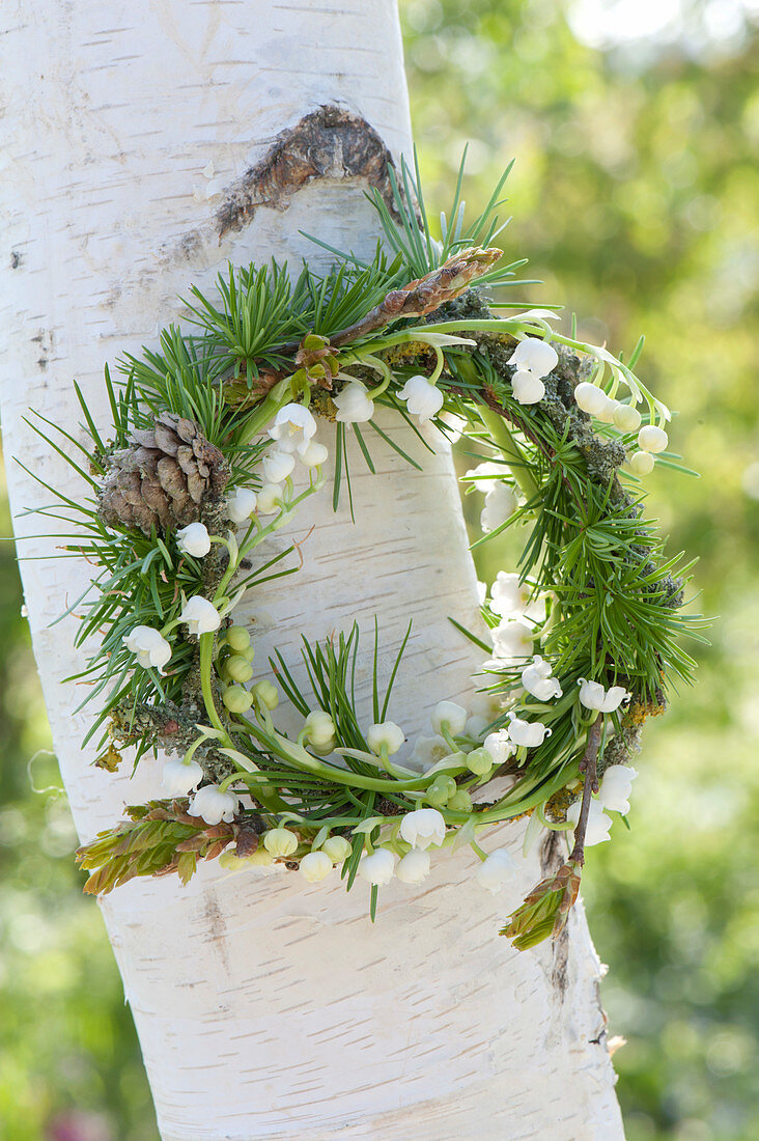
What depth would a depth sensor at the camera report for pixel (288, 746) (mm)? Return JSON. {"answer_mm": 295}
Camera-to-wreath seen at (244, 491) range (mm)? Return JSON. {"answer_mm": 288}
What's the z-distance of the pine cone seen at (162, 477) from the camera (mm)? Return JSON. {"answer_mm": 275}
